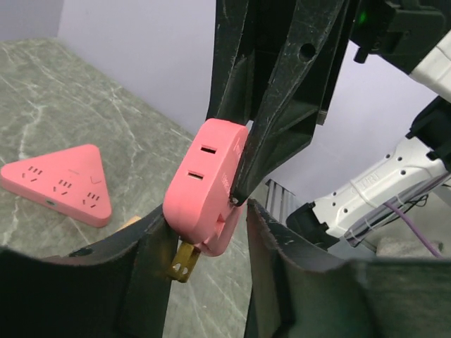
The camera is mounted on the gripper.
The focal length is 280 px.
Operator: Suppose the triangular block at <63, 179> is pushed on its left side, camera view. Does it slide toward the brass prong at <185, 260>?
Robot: Yes
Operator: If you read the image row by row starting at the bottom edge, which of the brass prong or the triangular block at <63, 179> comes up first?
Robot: The brass prong
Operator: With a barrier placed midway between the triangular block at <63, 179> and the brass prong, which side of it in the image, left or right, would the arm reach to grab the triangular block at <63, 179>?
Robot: Left
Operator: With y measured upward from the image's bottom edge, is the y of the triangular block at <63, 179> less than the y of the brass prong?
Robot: No
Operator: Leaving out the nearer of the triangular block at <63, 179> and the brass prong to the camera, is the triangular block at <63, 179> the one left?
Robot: Yes
